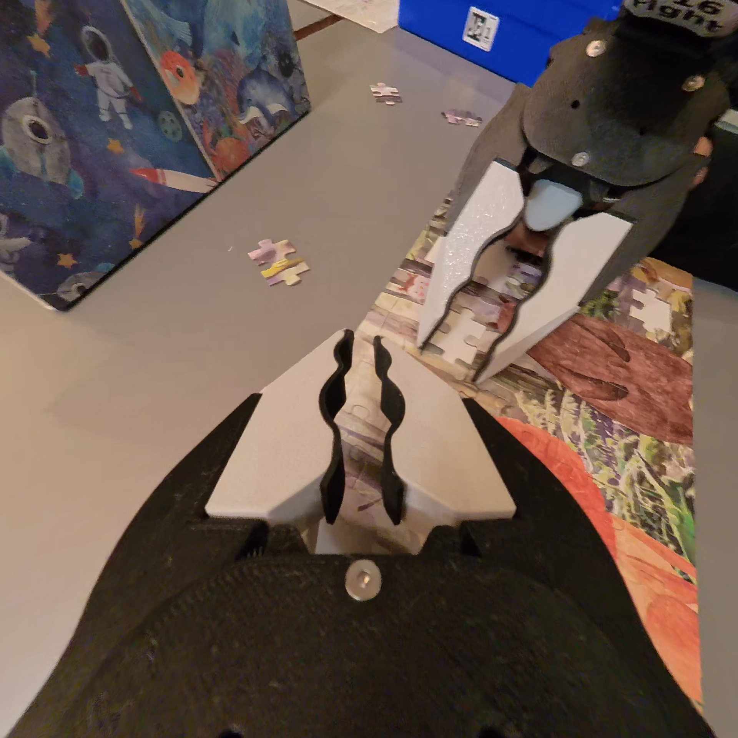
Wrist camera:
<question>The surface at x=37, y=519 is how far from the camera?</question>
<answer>13.9 centimetres.</answer>
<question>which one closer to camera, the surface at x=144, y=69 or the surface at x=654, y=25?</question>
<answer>The surface at x=654, y=25.</answer>
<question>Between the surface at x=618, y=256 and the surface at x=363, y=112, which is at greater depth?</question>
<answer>The surface at x=363, y=112.</answer>
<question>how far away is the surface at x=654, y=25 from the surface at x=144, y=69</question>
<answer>26.4 centimetres.</answer>
